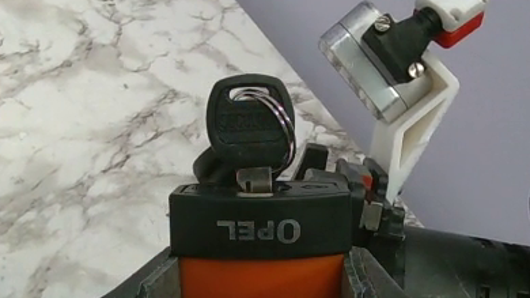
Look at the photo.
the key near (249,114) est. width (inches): 0.8
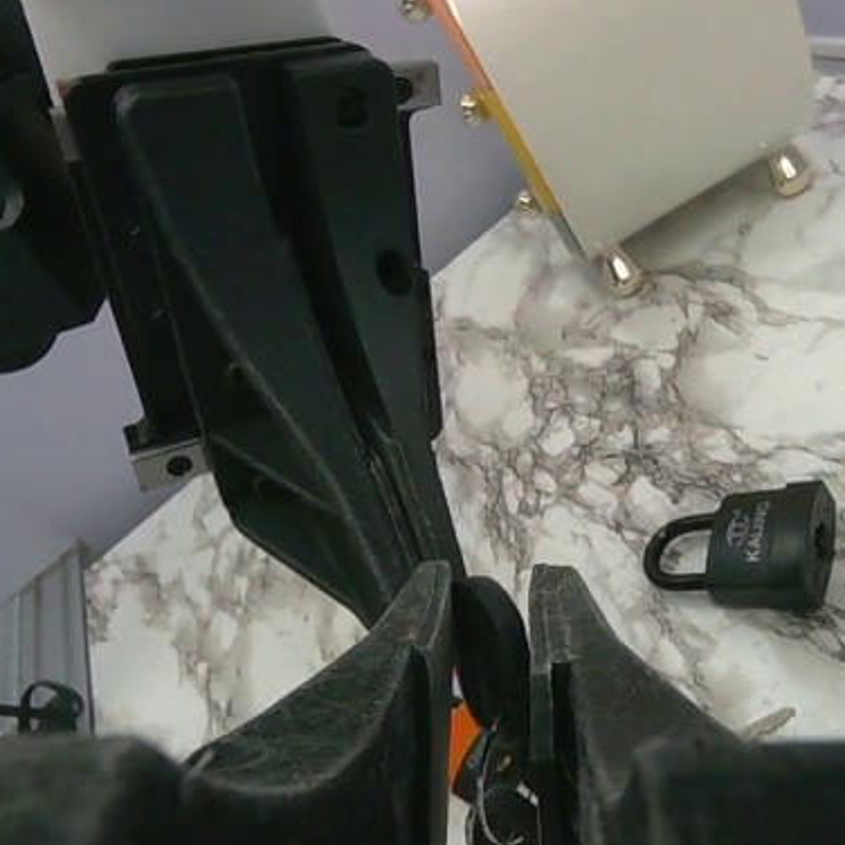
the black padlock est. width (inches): 2.0
